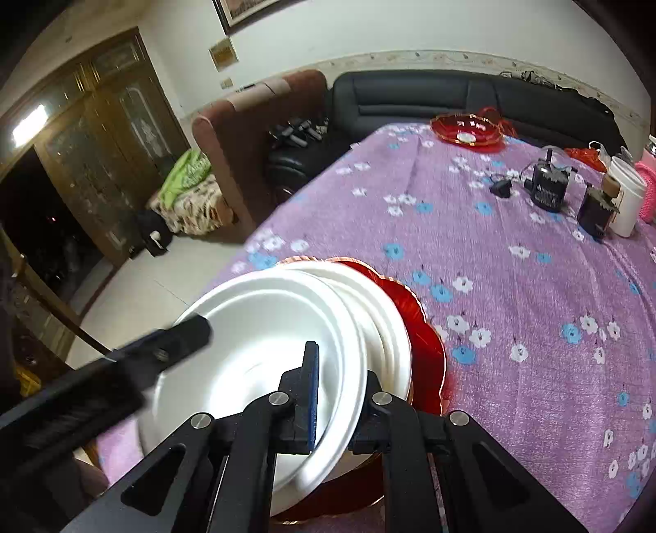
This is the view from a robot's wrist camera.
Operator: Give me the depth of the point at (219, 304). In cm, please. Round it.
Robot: 15
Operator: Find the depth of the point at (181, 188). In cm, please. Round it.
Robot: 166
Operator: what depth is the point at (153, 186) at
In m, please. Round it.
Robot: 2.34
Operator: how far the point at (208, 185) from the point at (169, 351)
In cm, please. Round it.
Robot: 184
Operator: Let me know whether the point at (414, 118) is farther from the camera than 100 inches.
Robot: no
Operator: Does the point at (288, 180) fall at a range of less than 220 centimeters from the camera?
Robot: yes
